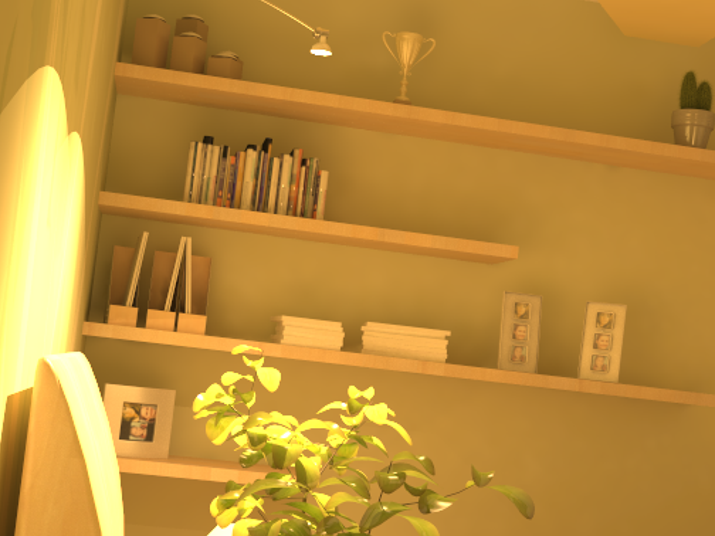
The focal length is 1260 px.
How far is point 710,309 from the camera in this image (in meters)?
4.45

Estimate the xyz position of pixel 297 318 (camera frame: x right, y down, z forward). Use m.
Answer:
(-0.19, 0.16, 3.92)

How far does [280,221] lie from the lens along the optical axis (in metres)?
3.92

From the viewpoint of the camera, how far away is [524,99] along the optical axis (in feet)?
14.4

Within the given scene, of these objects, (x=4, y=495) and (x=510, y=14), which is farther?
(x=510, y=14)

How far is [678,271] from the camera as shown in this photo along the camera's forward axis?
4.44m

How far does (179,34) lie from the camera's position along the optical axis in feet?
13.4

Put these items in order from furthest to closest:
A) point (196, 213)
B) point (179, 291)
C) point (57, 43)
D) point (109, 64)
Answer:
1. point (179, 291)
2. point (196, 213)
3. point (109, 64)
4. point (57, 43)

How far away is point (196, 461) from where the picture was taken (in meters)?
3.99

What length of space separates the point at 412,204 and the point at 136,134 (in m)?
0.95

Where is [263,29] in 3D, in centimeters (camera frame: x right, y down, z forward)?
(-32, -80, 425)

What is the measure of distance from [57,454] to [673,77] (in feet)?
10.3

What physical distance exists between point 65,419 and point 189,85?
6.90 ft

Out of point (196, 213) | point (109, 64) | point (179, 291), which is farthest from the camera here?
point (179, 291)

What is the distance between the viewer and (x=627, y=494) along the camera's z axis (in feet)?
14.3

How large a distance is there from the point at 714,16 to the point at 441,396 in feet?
4.96

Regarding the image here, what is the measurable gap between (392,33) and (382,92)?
21 cm

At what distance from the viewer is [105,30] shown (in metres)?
3.21

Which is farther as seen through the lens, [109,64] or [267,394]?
[267,394]

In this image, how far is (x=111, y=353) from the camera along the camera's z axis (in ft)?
13.5

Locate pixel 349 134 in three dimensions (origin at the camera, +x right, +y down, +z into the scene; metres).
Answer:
(-0.03, -0.45, 4.28)

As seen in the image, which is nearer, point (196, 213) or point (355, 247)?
point (196, 213)

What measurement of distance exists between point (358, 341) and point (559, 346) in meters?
0.71
